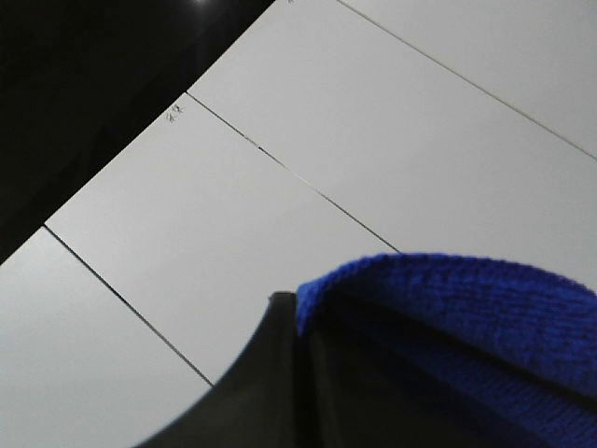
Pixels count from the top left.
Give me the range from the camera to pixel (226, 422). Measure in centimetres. Looks like 6.4 centimeters.
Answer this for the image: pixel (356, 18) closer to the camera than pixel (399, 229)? no
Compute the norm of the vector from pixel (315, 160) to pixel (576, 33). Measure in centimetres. Just about 62.7 centimeters.
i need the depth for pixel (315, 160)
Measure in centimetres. It's about 92.8 centimeters away.
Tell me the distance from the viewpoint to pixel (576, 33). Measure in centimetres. I'd estimate 99.1 centimeters.
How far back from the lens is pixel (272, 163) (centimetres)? The camera is 93.0 centimeters from pixel (272, 163).
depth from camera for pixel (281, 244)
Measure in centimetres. About 86.7 centimeters from the camera.
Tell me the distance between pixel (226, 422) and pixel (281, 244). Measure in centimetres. Just about 80.4 centimeters.
